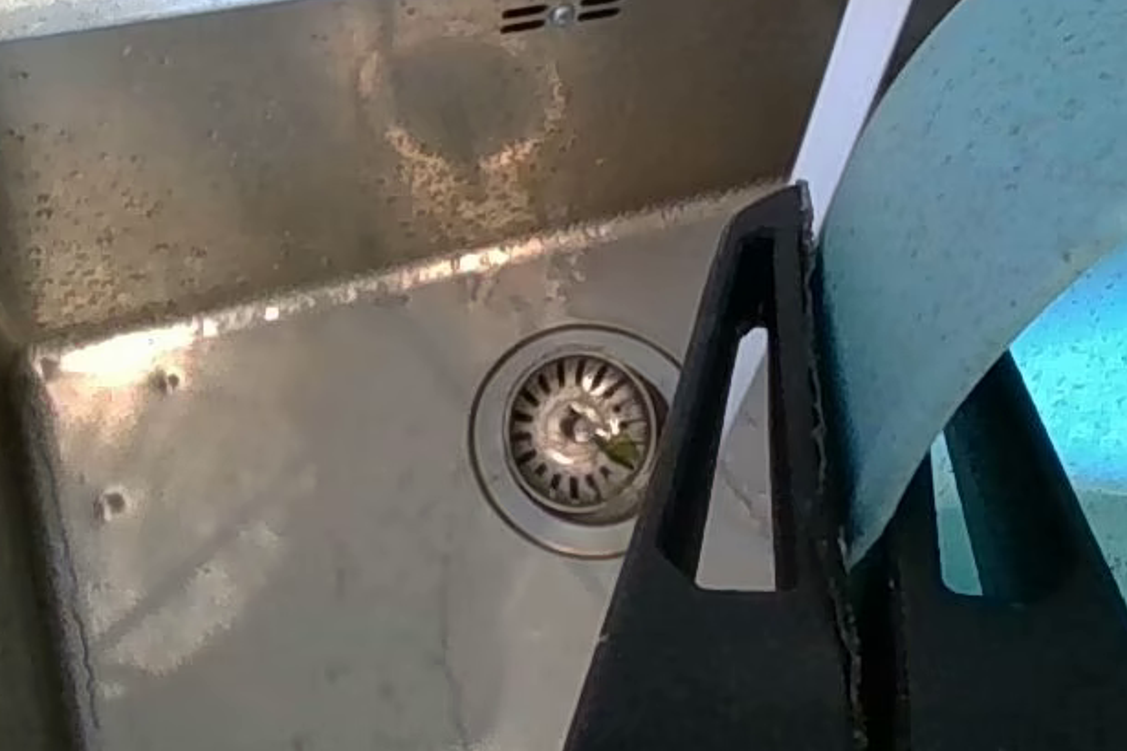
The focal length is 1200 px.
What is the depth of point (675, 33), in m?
0.485
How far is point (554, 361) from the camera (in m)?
0.559
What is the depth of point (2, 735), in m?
0.380
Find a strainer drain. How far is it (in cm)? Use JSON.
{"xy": [570, 400], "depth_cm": 55.5}
